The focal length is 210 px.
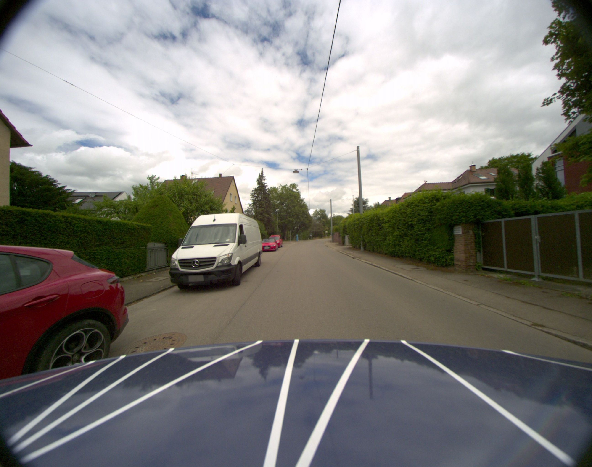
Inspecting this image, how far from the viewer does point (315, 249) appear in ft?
84.4

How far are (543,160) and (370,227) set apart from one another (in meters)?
23.3

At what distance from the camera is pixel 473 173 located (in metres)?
32.2

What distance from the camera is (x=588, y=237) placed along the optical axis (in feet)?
14.6

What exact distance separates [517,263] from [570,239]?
4.44 feet

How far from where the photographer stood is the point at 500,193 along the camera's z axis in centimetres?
924

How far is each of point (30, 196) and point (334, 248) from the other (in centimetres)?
3124

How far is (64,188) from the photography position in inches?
874

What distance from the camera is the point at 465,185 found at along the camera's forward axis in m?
30.1

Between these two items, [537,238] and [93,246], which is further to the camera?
[93,246]

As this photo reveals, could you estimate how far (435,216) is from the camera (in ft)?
26.5

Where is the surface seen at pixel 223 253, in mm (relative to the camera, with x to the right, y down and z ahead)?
(-2233, 552, 6333)

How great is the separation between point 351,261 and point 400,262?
2.94 metres

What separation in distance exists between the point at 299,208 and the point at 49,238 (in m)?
50.0

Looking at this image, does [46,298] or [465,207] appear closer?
[46,298]

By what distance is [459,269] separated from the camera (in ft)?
24.1

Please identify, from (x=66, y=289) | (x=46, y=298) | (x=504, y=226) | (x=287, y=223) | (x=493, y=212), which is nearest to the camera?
(x=46, y=298)

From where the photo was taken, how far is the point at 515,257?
5986 millimetres

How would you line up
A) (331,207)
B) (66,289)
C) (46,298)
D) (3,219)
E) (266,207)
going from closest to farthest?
(46,298) → (66,289) → (3,219) → (266,207) → (331,207)

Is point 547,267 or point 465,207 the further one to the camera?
point 465,207

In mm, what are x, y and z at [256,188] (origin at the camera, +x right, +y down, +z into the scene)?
(-7308, -8360, 36997)

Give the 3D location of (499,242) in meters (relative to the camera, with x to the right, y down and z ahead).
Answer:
(6.25, 0.20, 6.43)

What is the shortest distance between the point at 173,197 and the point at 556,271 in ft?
55.6
